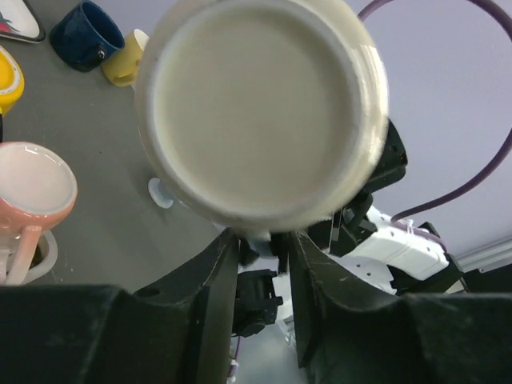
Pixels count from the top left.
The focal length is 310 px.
How far must I push the gripper forward so the fingertips line up with the cream mug at column 262, row 94 in mm?

8

Is the pink mug at column 38, row 182 positioned less than 600 mm from the arm's fingertips? Return a boolean.

True

